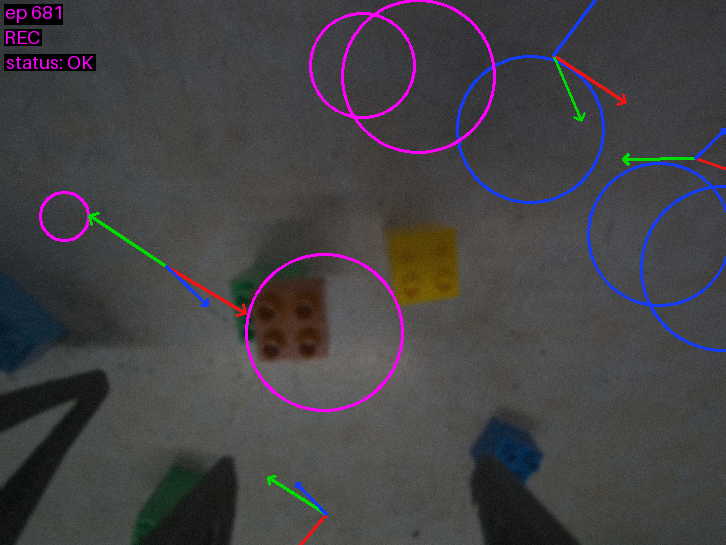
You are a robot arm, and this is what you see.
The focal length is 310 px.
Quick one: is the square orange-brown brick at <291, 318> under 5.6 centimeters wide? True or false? True
